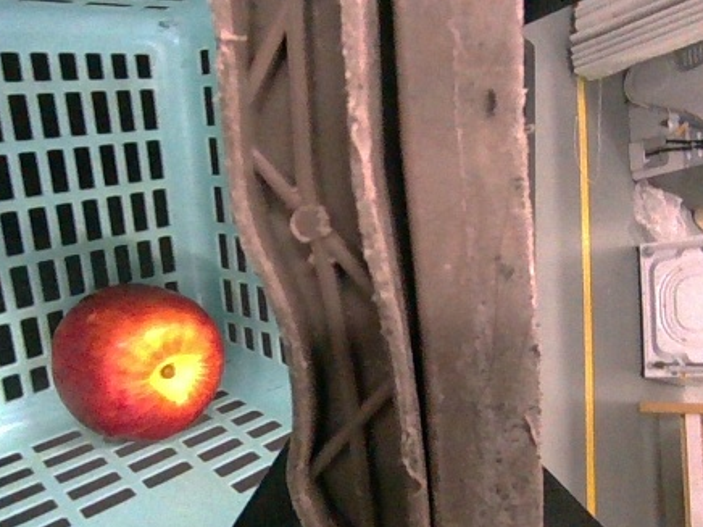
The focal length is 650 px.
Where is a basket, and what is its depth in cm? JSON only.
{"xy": [23, 145], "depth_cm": 29.4}
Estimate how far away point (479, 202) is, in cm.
6.7
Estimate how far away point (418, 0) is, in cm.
6.4
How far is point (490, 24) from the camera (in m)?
0.065
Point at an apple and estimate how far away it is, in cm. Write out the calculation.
Location: (137, 358)
Opposite edges: (52, 361), (223, 361)
Apparent size = 223 - 52 = 171 px
Physical size ~ 7.8 cm
Distance from the camera = focal length * physical size / apparent size = 650 * 7.8 / 171 = 29.6 cm
